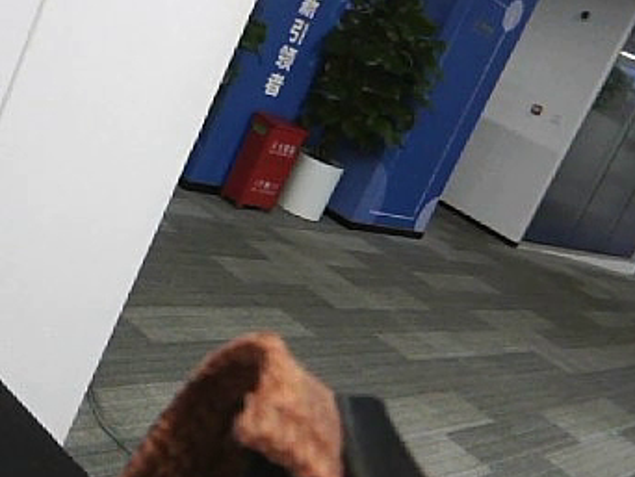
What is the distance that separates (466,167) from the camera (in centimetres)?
711.2

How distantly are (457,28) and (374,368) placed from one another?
2747mm

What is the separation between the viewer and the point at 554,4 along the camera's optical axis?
6763 mm

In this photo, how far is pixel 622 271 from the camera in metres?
7.72

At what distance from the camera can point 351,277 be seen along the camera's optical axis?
4618mm

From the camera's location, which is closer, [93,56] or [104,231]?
[93,56]

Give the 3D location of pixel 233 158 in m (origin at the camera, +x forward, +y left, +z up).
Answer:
(5.122, 0.474, 0.448)

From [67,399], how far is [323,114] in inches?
151.26

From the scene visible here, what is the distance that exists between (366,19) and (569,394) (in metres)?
2.33

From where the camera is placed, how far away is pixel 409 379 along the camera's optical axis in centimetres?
362.5

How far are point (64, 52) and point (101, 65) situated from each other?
0.07 meters

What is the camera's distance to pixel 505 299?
5.42m

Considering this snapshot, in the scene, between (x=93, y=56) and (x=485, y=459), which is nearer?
(x=93, y=56)

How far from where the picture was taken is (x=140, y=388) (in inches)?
105.17

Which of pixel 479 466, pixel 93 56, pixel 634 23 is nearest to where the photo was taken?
pixel 93 56

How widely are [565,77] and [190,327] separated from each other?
14.499 ft

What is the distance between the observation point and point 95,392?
8.345 ft

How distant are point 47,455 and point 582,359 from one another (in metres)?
4.24

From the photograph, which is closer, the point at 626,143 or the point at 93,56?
the point at 93,56

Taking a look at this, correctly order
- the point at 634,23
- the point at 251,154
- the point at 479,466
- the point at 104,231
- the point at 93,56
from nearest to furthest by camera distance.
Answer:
the point at 93,56
the point at 104,231
the point at 479,466
the point at 251,154
the point at 634,23

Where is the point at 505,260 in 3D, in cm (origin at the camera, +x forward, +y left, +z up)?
(643.6, -132.5, -15.6)

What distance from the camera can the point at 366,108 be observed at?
529.2 cm

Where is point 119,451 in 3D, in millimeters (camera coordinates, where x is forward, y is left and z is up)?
(2314, 495, -534)
